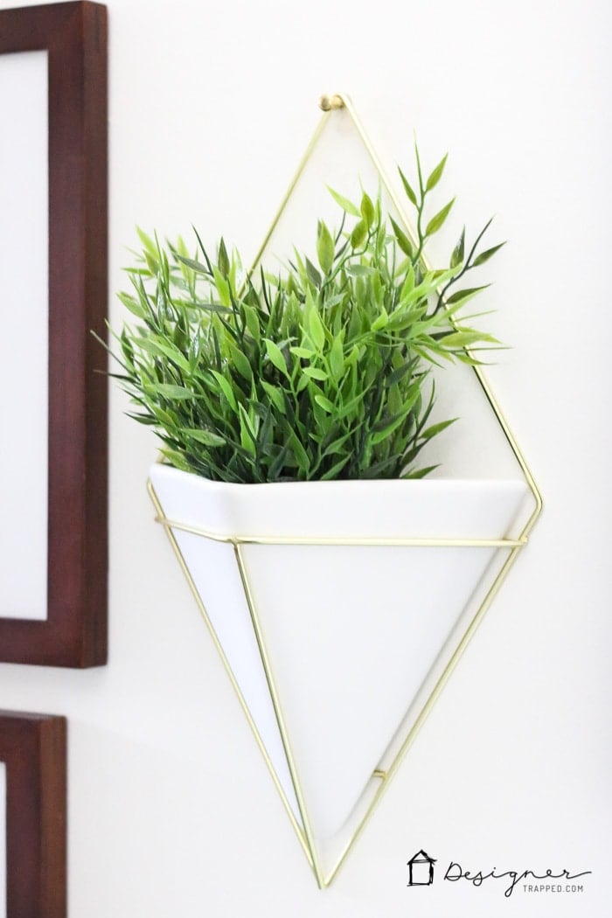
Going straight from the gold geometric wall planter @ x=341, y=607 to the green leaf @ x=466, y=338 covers 13.9 cm.
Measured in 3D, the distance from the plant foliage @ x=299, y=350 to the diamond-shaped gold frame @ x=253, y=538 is 9.3 cm.
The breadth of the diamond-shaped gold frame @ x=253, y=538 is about 16.9 cm.
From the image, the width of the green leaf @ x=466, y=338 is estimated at 0.7 cm.
